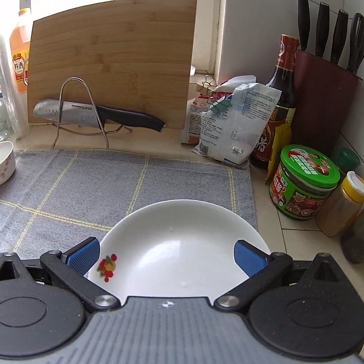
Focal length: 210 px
Input: Give an estimate of the distance between the knife blade near (x=68, y=113) and the orange bottle near (x=19, y=56).
Output: about 26.9 centimeters
Input: Give an estimate of the distance between the point at (x=251, y=167) and the point at (x=195, y=225).
Output: about 19.5 centimeters
Input: Give an estimate of the distance between the point at (x=56, y=244) and the point at (x=126, y=195).
Output: about 12.7 centimeters
Input: Give an estimate of the distance between the point at (x=237, y=90) and the point at (x=203, y=112).
Output: about 7.4 centimeters
Input: What's the camera's distance to the point at (x=237, y=90)?
Output: about 29.9 centimeters
Input: i need the depth for the knife blade near (x=68, y=113)
Output: about 35.0 centimeters
Input: How far into the scene is the point at (x=275, y=151), counting from the camera?
Output: about 30.6 centimeters
Input: Which one is more in the foreground, the point at (x=56, y=244) or the point at (x=251, y=167)?
Output: the point at (x=56, y=244)
